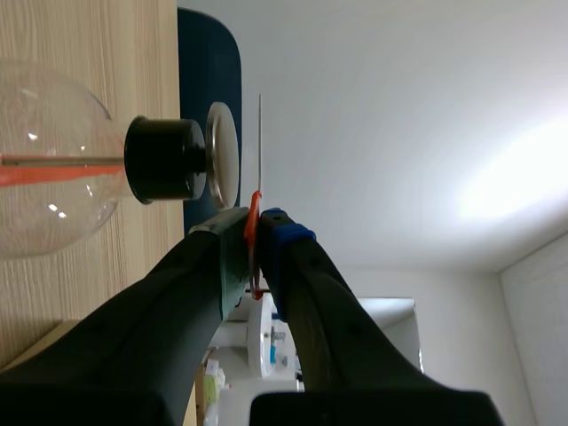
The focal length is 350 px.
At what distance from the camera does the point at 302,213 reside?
1928mm

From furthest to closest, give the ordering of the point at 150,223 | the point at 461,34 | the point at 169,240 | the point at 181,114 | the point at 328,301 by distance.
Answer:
the point at 461,34
the point at 181,114
the point at 169,240
the point at 150,223
the point at 328,301

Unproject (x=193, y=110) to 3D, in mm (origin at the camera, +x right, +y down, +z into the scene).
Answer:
(-166, -175, 600)

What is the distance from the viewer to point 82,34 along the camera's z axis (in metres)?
0.29

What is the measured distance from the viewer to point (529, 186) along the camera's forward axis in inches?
63.30

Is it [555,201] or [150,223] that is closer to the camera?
[150,223]

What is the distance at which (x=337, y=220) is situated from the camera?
198.7 centimetres

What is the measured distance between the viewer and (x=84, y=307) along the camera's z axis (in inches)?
11.79

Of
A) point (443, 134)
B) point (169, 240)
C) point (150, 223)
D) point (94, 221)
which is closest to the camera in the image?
point (94, 221)

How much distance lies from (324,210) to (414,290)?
46.76 inches

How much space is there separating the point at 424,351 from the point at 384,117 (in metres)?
1.85

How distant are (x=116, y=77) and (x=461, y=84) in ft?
3.69

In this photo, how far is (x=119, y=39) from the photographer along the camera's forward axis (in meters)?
0.35

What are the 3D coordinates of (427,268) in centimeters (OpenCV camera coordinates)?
(102.9, 42.8, 257.6)

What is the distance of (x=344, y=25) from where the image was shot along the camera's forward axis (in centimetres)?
98.4

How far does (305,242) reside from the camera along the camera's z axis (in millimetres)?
101

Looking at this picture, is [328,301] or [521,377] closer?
[328,301]

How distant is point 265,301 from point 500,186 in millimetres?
1470

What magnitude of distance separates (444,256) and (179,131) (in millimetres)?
2516

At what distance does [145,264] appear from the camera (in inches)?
16.27

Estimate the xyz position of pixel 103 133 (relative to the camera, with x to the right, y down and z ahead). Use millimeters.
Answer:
(-79, -33, 146)

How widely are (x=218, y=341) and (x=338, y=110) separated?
1.73 metres

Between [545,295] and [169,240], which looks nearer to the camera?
[169,240]
